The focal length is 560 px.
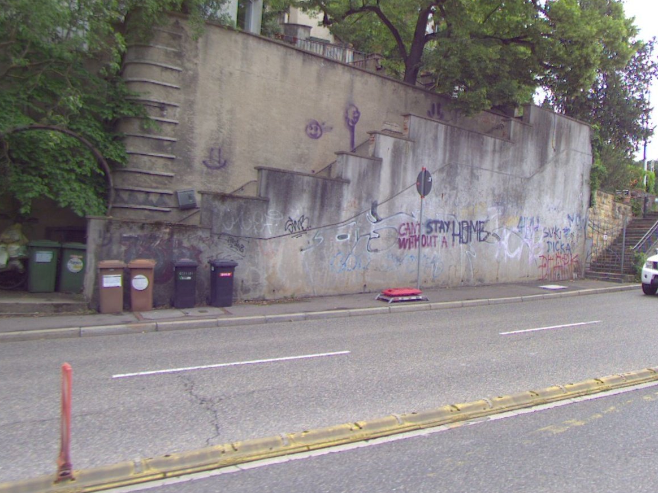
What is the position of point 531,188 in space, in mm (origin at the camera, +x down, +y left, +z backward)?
(-1784, -6490, -17366)

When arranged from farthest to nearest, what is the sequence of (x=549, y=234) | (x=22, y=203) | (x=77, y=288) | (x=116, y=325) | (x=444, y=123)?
(x=549, y=234) → (x=444, y=123) → (x=77, y=288) → (x=22, y=203) → (x=116, y=325)

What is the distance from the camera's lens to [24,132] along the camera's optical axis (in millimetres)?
11162

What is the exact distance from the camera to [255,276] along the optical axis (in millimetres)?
12146

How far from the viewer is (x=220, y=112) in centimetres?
1349

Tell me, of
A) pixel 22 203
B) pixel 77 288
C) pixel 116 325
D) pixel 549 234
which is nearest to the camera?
pixel 116 325

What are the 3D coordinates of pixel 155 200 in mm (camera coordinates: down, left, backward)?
(-1020, 3903, -12942)

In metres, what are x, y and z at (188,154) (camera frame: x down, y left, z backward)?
(-2.07, 3.24, -13.22)

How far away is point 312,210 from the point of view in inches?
505

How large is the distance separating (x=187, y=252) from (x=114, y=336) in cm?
297

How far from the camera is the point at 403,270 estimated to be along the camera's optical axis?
14.5 m

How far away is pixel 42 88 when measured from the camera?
12.2 meters

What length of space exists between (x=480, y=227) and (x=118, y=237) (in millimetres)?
9953

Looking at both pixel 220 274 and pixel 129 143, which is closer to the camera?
pixel 220 274

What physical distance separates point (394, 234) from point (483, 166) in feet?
12.8

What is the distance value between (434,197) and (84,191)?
8.54 metres

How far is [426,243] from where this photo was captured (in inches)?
586

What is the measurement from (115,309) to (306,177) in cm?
483

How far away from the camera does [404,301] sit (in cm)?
1225

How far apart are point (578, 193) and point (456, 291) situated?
7.97 meters

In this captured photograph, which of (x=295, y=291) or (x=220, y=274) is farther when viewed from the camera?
(x=295, y=291)

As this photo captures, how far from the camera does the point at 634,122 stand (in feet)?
97.1

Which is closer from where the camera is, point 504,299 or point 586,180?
point 504,299
